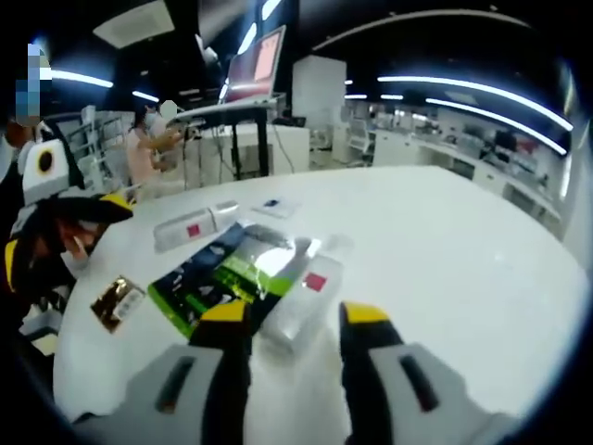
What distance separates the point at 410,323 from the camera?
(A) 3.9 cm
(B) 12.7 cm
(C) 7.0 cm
B
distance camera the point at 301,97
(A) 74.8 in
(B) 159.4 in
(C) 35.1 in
B
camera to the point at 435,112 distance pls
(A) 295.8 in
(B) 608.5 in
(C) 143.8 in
C
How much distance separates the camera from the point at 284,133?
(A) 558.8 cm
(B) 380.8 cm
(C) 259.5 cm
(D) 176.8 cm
D
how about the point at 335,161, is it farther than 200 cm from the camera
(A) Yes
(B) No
A
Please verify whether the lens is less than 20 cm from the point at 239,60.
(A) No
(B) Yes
A
